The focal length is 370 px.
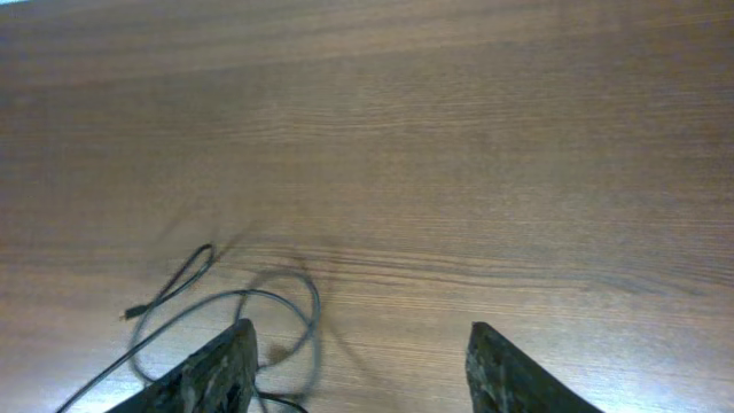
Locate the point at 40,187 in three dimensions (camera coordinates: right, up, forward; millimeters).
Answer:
(-471, 26, 537)

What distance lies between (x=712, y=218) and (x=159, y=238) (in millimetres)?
618

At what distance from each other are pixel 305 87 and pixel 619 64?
356mm

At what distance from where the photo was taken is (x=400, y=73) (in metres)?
0.445

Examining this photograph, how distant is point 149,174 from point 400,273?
0.361m

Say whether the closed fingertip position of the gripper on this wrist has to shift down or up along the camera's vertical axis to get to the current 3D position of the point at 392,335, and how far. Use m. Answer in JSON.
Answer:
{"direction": "down", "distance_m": 0.107}

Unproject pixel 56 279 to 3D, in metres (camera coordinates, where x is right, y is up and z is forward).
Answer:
(-0.423, -0.102, 0.508)

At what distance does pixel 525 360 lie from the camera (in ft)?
0.238

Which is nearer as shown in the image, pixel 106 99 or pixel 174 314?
pixel 174 314

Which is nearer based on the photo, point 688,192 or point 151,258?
point 688,192

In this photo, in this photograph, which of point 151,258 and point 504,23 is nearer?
point 504,23

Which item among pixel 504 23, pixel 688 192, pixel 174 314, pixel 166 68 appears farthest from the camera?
pixel 166 68

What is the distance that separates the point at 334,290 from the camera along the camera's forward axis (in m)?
0.425

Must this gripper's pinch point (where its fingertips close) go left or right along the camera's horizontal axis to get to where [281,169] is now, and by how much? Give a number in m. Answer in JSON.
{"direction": "left", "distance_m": 0.101}

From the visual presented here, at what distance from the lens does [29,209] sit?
1.758 ft

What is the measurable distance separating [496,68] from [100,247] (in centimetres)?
55.7

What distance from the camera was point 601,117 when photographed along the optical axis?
39.1cm

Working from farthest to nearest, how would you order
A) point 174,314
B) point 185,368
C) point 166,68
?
point 166,68 > point 174,314 > point 185,368

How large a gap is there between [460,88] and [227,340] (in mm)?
410

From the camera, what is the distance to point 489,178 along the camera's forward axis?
1.334ft

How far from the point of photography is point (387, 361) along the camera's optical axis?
0.402 metres

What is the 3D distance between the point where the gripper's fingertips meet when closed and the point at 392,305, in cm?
32.5

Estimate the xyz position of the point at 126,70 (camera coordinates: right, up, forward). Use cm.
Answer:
(-34.3, 19.5, 53.4)

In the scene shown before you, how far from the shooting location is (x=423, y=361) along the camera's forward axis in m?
0.395

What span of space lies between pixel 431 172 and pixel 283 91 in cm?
21.6

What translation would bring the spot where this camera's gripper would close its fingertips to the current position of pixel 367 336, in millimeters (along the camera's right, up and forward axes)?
(4, -110, 316)

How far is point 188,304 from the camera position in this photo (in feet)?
1.513
